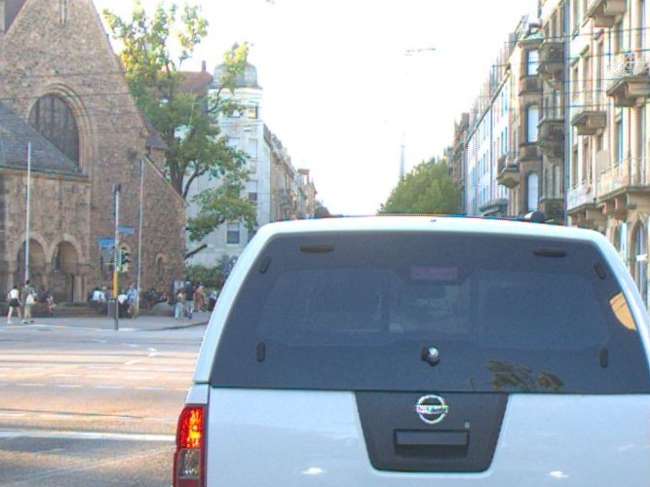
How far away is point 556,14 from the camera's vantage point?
79.6 meters

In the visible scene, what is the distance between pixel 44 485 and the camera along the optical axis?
1171cm

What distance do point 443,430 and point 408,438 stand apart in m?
0.12

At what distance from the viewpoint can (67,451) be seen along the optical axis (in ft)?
45.3

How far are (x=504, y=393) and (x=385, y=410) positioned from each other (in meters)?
0.41

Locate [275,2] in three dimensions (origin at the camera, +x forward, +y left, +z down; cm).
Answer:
(2259, 69, -326)

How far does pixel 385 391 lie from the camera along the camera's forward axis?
5.19m

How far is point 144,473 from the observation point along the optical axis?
1229 cm

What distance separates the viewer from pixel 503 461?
512 centimetres

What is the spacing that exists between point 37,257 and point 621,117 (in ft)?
108

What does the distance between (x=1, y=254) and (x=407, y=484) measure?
72.8 meters

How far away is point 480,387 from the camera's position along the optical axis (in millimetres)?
5254

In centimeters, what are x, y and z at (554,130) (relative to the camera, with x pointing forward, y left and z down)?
(7748, -1132, -535)

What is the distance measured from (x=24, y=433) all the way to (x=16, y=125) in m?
66.3

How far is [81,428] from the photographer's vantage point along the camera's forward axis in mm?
16308

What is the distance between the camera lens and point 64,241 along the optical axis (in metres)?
80.3

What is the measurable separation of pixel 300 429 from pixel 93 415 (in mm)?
13030

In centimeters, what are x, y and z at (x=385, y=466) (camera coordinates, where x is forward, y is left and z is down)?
(518, -20, 70)
